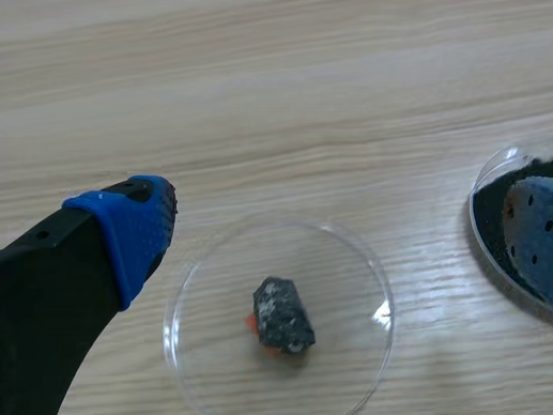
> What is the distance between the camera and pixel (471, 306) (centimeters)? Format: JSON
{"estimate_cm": 16.4}
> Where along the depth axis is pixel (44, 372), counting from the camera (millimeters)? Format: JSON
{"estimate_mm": 76}
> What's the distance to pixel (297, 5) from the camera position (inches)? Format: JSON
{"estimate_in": 11.3}
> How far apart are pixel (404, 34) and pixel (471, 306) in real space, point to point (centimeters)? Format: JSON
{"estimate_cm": 17.3}
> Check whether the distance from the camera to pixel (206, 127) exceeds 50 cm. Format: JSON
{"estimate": false}
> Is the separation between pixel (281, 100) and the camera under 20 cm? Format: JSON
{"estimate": false}
